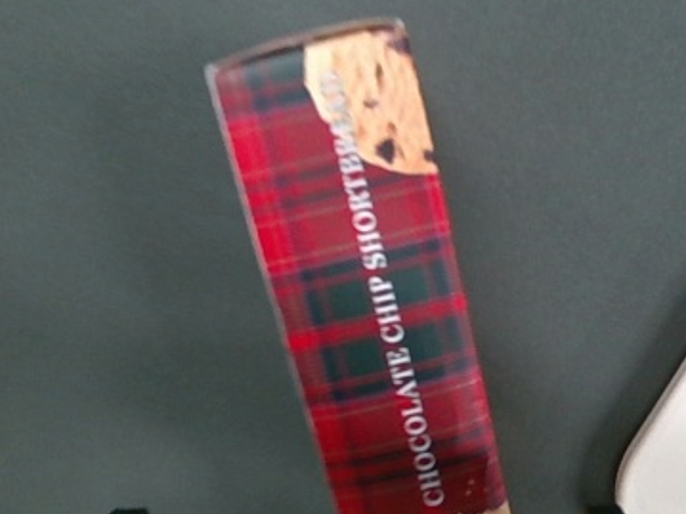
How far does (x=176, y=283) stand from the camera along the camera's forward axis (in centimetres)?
24.0

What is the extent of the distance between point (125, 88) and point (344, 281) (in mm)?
118

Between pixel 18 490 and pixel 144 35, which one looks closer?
pixel 144 35

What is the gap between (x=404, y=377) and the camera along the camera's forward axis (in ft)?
0.499

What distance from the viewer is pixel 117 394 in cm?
24.8

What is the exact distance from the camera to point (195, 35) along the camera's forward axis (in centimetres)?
22.6

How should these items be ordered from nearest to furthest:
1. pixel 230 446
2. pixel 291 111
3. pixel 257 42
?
pixel 291 111
pixel 257 42
pixel 230 446

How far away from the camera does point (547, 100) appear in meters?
0.225

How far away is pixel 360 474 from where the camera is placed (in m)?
0.157

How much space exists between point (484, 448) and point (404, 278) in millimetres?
43

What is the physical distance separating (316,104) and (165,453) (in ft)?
0.500

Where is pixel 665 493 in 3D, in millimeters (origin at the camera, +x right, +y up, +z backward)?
(110, -81, -242)

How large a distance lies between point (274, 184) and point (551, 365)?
0.135m

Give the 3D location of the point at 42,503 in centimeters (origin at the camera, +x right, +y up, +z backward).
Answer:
(-9.9, -8.2, -25.6)

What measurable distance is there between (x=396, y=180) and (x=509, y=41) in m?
0.101

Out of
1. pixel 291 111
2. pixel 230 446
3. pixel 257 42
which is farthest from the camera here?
pixel 230 446

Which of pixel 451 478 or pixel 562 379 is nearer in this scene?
pixel 451 478

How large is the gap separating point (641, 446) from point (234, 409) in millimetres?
136

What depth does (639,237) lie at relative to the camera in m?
0.232

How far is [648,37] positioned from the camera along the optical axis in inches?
8.69

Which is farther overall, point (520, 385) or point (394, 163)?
point (520, 385)

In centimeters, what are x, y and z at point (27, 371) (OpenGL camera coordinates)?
(-10.0, -3.7, -24.7)

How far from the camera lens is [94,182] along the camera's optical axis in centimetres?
23.5
